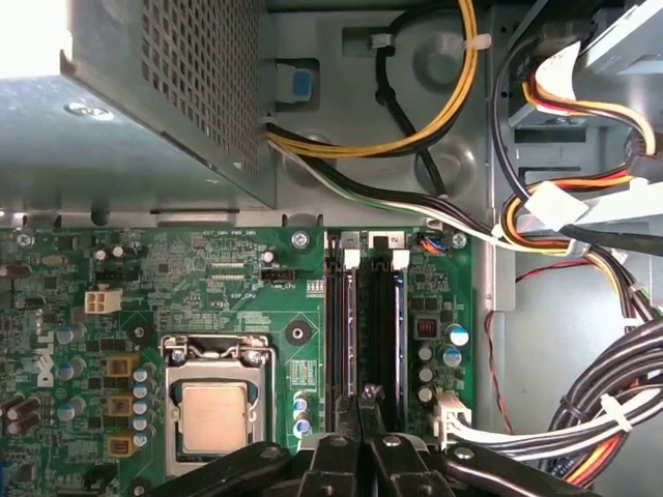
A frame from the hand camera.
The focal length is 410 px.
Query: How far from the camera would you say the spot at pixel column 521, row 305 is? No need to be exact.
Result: 20 centimeters.
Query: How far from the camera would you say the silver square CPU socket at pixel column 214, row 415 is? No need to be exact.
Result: 19 centimeters.
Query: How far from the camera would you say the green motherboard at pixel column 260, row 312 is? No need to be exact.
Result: 19 centimeters.
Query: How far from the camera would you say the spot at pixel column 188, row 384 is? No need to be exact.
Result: 19 centimeters.
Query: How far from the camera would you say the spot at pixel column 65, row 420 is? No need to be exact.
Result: 19 centimeters.
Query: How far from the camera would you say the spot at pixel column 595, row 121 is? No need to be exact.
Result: 18 centimeters.
